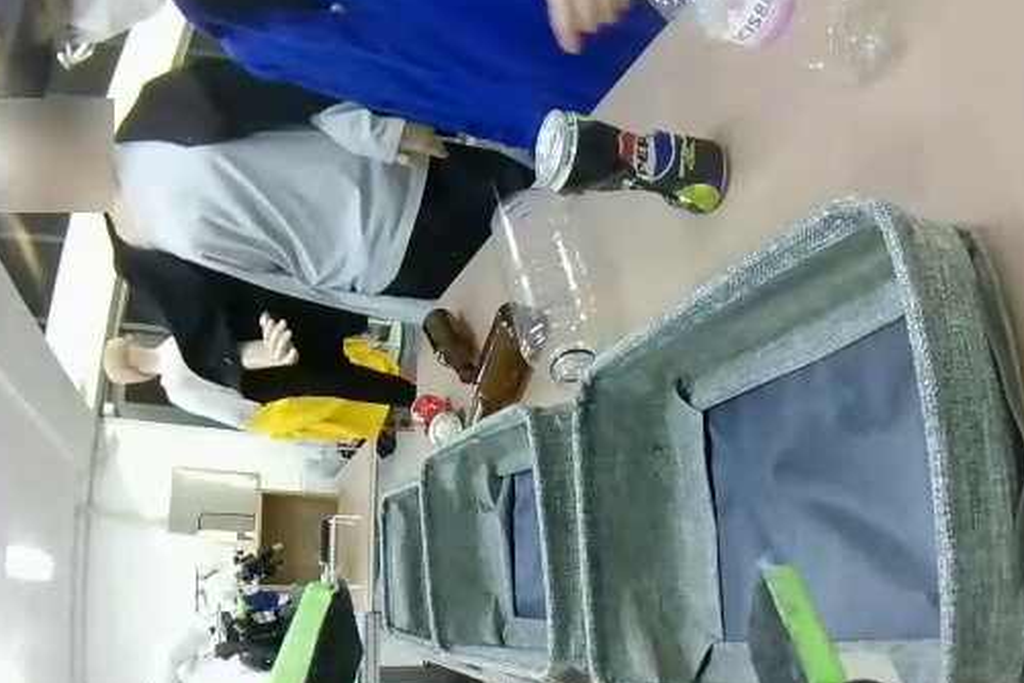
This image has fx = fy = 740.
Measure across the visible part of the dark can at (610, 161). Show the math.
Physical size ≈ 13.9 cm
Edge pixels: (536, 146), (726, 185)
Apparent size = √((726 − 536)² + (185 − 146)²) = 194 px
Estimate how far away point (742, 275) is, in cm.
35.2
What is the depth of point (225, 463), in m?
5.709
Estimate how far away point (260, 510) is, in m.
2.750
